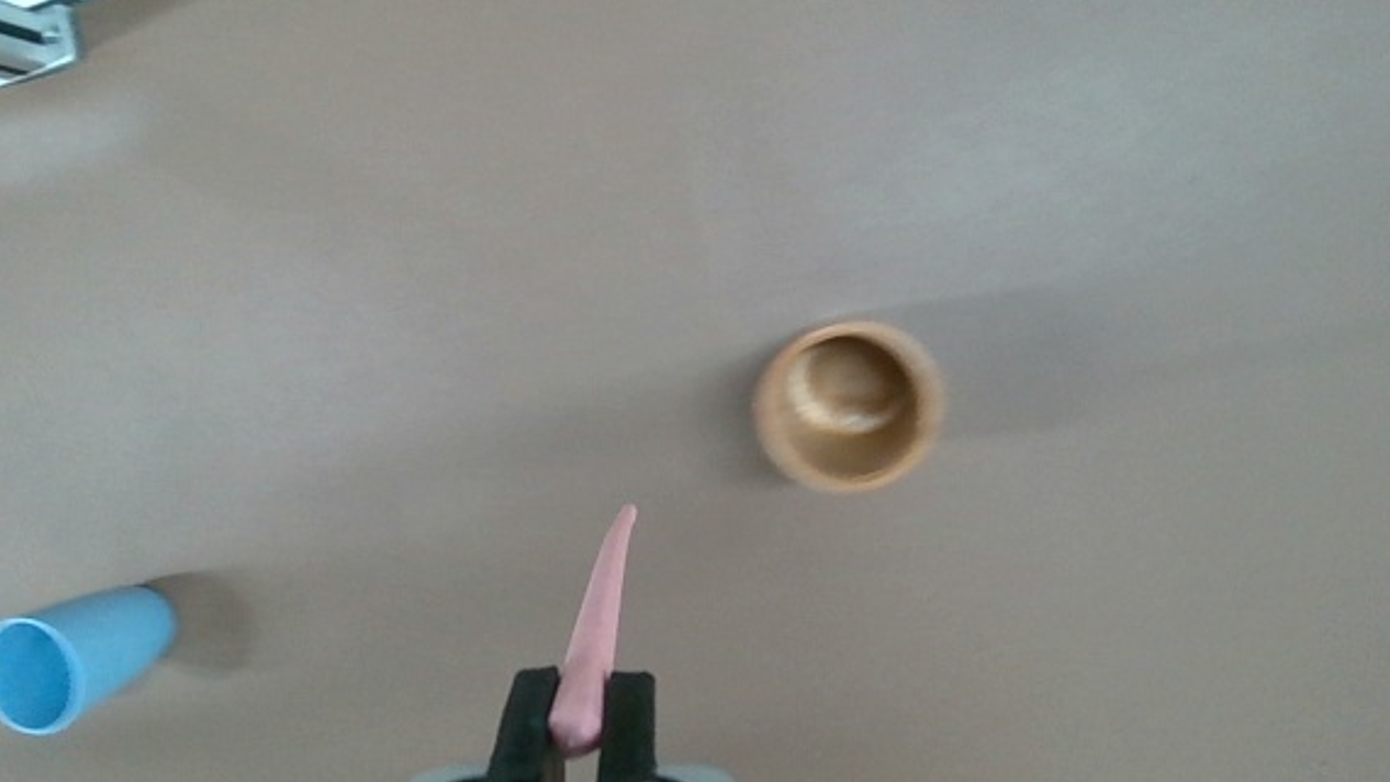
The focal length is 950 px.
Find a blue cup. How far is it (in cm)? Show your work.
Location: (47, 666)
Edges: (63, 605), (92, 708)
Span in pixels = √((92 - 63)² + (708 - 605)²) = 107 px
Actual span ≈ 7.0 cm
Depth = focal length · actual span / span in pixels = 950 · 7.0 / 107 = 62.1 cm
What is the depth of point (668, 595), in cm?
61.6
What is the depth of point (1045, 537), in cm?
56.0
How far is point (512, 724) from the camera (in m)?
0.14
